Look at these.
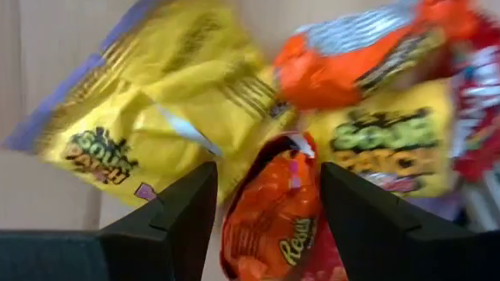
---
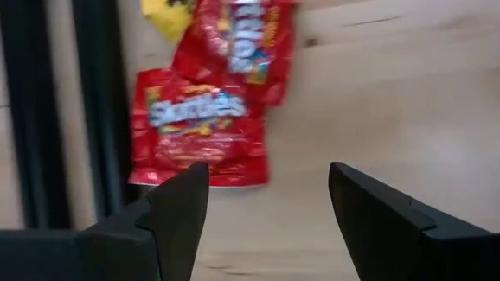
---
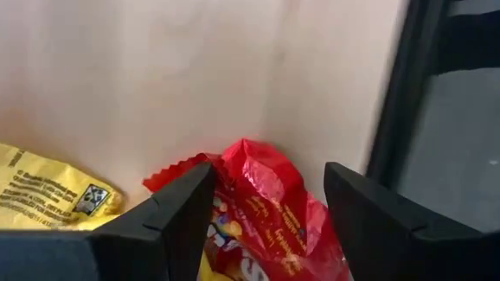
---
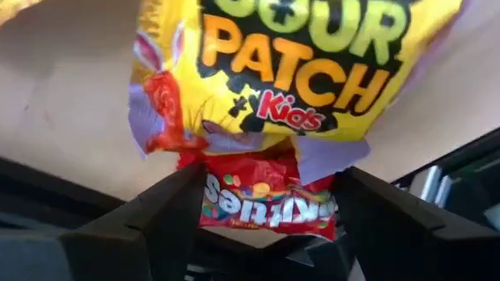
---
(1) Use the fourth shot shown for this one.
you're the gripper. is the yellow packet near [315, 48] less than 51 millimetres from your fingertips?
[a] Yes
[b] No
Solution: b
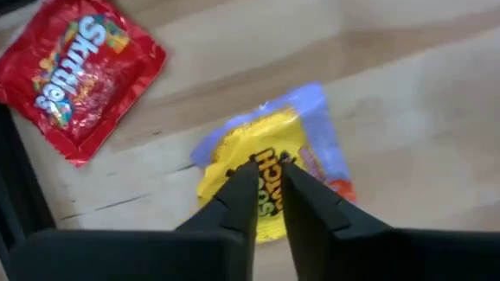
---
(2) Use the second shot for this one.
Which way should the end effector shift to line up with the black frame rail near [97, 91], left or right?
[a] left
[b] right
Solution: a
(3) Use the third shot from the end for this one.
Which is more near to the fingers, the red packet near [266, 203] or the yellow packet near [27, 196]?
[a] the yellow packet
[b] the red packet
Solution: b
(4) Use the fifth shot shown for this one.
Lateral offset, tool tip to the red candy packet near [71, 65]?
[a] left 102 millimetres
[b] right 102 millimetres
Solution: a
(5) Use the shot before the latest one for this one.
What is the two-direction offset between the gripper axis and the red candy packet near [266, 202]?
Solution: left 3 millimetres / down 3 millimetres
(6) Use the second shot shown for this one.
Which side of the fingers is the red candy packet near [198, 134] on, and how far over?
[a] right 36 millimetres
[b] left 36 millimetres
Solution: b
